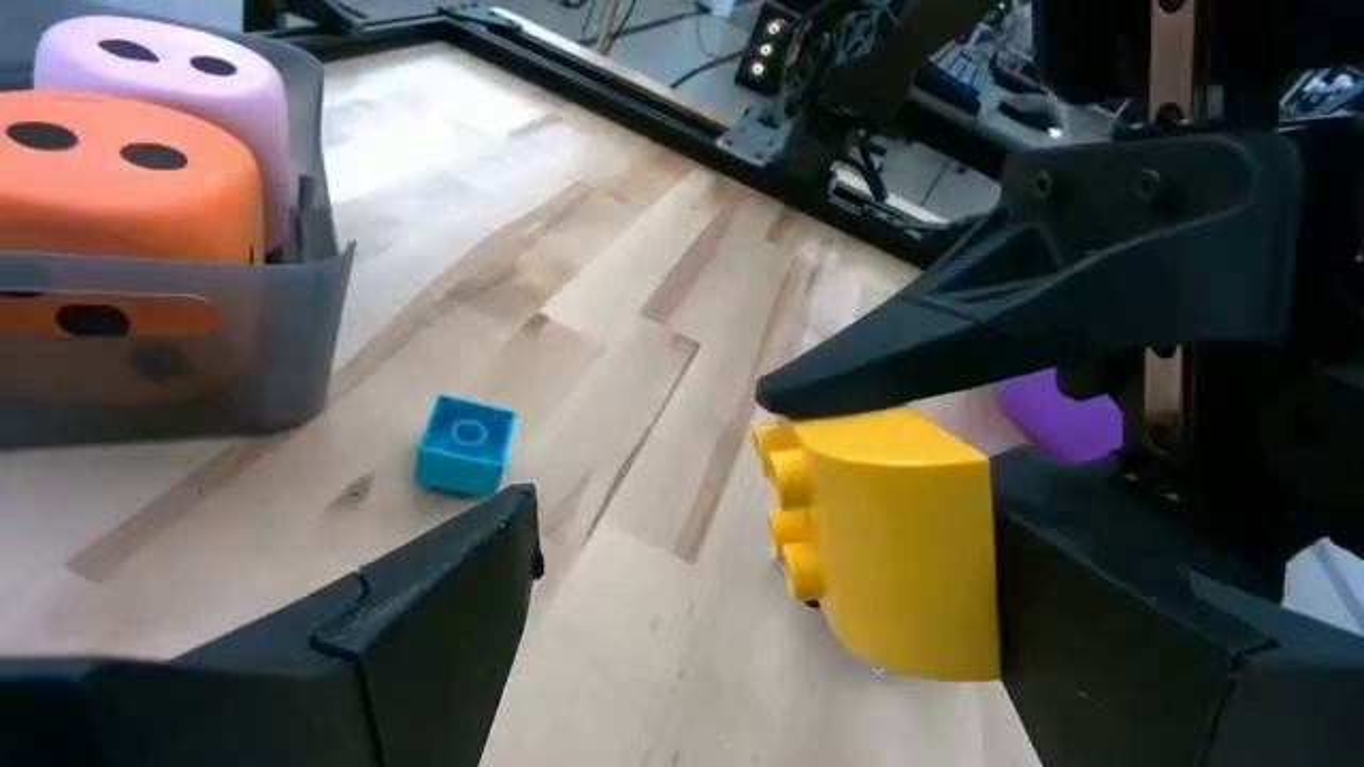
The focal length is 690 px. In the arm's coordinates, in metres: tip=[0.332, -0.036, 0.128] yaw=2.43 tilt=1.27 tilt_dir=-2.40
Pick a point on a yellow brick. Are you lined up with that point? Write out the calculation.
Yellow brick: pixel (896, 535)
Going straight down, the gripper lands: below the image
Error right in the image ≈ 0.014 m
Error up in the image ≈ -0.013 m, ignoring height (the point only appears above the landing spot because of the viewpoint)
Image right, in the arm's axes = (cos(yaw), sin(yaw)) = (cos(2.43), sin(2.43)) = (-0.757, 0.653)
Image up, in the arm's axes = (-sin(yaw), cos(yaw)) = (-0.653, -0.757)
Move = error right * image right + error up * image up = 0.014 * (-0.757, 0.653) + (-0.013) * (-0.653, -0.757) = (-0.002, 0.019) m
Goal = tip + move = (0.332, -0.036) + (-0.002, 0.019) = (0.330, -0.017) m
Length of the move = sqrt((-0.002)^2 + 0.019^2) = 0.019 m
Lined up (within 0.02 m)? 0.019 < 0.02, so yes
